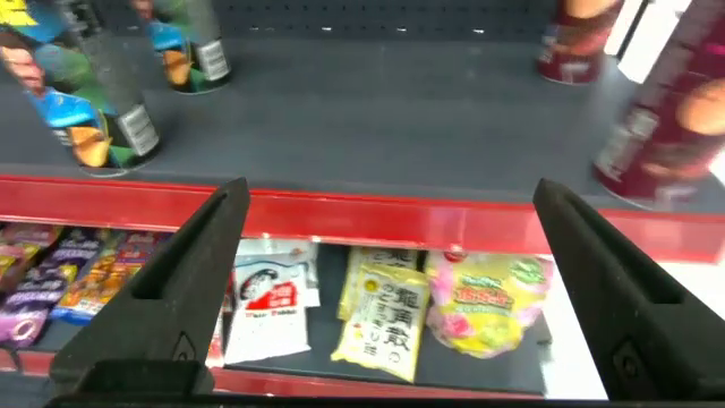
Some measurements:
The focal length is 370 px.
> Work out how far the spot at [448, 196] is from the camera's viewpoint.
roughly 27.5 cm
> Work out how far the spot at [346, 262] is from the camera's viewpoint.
roughly 72.4 cm
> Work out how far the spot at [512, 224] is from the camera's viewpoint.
roughly 27.4 cm
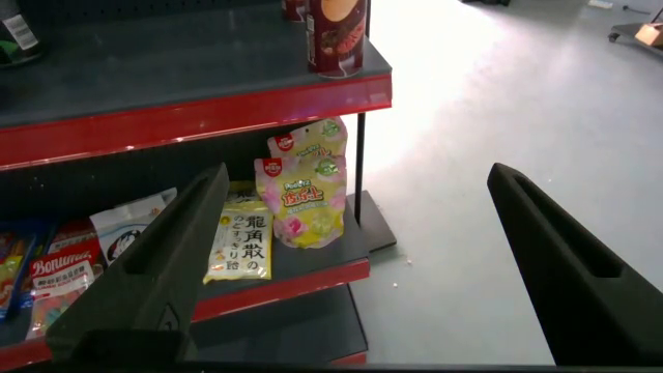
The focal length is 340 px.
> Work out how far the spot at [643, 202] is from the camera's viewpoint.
roughly 162.0 cm
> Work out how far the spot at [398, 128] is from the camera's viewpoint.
roughly 191.2 cm
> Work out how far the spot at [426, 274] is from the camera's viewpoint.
roughly 133.7 cm
